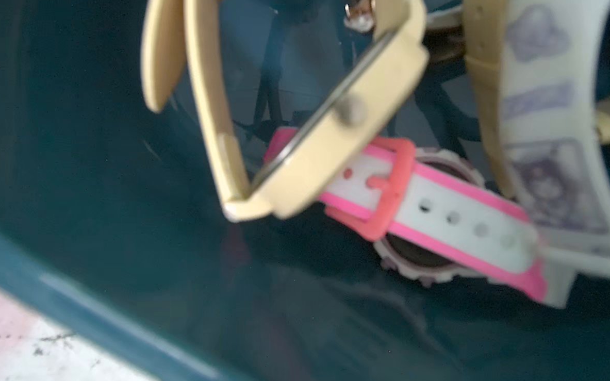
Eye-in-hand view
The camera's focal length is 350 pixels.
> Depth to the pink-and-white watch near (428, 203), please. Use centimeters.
The depth is 6.7 cm.
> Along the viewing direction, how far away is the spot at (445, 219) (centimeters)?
It's 6.6 cm away.
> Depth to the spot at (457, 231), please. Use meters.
I'd estimate 0.066 m.
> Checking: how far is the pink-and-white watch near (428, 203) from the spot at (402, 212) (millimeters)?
5 mm
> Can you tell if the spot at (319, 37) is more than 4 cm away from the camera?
Yep
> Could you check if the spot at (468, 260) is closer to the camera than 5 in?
Yep
